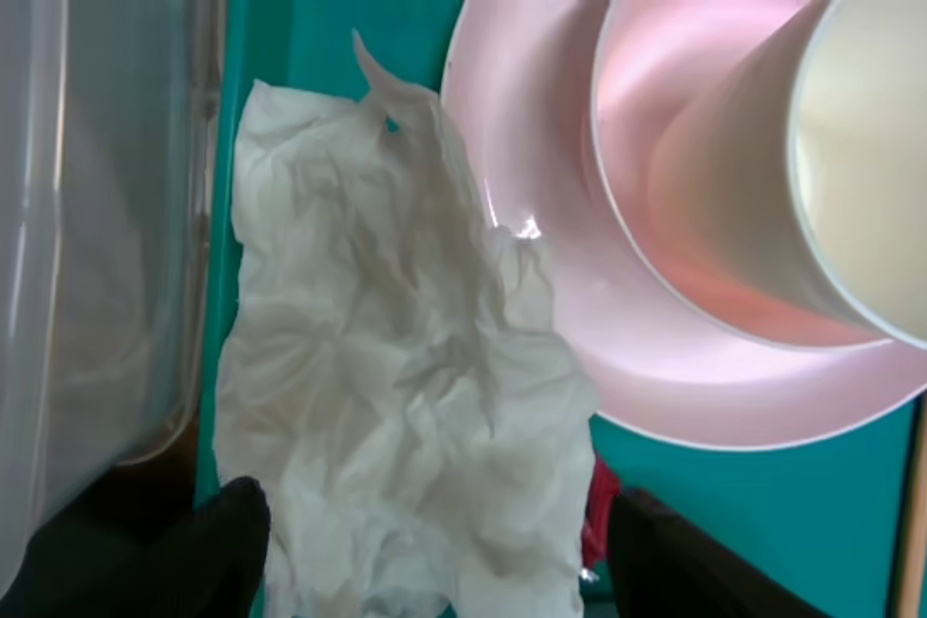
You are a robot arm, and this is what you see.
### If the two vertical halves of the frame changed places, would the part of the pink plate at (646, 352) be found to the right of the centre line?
no

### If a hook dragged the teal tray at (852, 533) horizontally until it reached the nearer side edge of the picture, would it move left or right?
right

